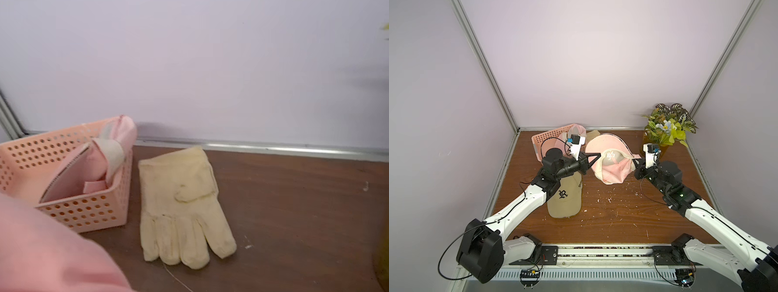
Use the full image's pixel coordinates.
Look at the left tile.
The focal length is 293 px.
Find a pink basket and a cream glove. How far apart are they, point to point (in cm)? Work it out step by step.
Pink basket: pixel (22, 179), depth ≈ 65.7 cm
Cream glove: pixel (179, 208), depth ≈ 48.1 cm
Offset across the image ≈ 34.0 cm
Depth offset = 65.7 - 48.1 = 17.6 cm
Distance = sqrt(offset across the image^2 + depth offset^2) = sqrt(34.0^2 + 17.6^2) = 38.3 cm
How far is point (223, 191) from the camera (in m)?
0.502
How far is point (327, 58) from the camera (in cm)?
41.2
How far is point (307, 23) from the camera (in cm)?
39.7
